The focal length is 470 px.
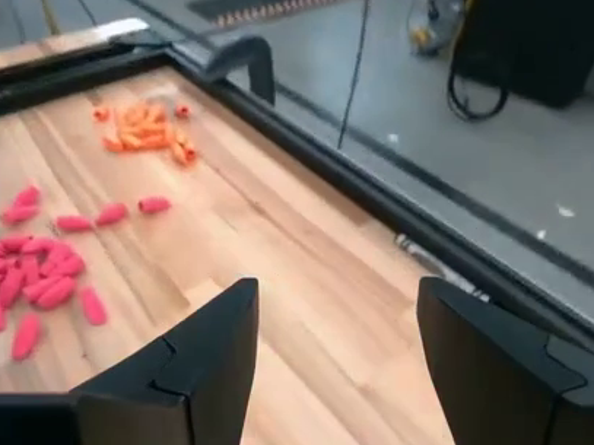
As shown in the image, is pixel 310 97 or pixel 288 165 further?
pixel 310 97

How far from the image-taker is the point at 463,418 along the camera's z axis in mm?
86

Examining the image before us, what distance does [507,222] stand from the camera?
157.2 centimetres

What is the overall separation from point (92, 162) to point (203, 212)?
0.131 meters

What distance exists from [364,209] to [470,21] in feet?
6.766

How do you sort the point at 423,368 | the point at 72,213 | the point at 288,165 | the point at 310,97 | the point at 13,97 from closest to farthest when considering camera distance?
the point at 423,368 < the point at 72,213 < the point at 288,165 < the point at 13,97 < the point at 310,97

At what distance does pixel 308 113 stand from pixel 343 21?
3.674 feet

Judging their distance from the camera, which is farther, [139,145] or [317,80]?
[317,80]

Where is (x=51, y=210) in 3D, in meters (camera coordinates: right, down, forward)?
(-0.197, -0.010, 0.379)

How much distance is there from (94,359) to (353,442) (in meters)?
0.157

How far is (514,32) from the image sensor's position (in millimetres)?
2006

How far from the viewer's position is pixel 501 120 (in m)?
2.047

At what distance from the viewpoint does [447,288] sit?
100mm

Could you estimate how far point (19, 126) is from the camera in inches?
18.69

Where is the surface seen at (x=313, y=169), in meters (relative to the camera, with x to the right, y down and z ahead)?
(0.014, -0.046, 0.415)

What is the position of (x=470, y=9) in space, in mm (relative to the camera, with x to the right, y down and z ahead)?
(774, -949, 2068)

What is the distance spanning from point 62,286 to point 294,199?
182 mm

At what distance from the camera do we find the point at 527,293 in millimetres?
293

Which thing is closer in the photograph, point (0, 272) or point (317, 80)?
point (0, 272)

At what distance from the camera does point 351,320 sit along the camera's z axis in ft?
0.989

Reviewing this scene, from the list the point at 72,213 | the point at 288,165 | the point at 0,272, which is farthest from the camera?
the point at 288,165

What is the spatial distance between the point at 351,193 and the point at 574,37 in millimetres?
2004

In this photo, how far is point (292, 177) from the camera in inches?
16.19
